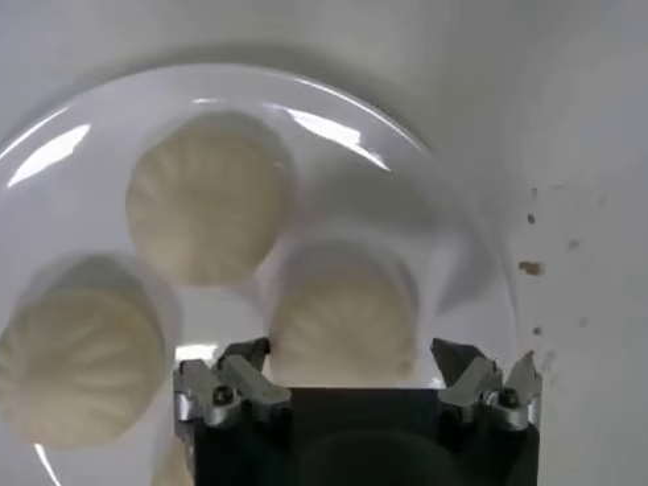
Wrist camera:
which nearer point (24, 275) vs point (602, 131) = point (24, 275)
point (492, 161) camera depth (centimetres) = 25.9
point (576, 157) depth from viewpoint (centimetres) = 26.5
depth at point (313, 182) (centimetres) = 24.1
